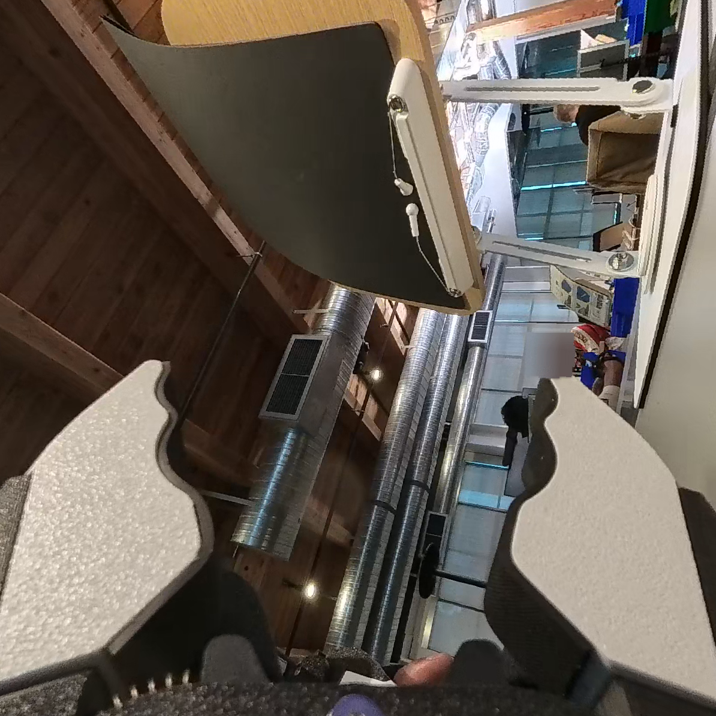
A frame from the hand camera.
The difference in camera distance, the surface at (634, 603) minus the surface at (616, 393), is -2323 mm.
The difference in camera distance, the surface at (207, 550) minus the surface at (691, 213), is -141 mm.
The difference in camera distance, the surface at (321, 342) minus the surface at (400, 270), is 2928 mm.
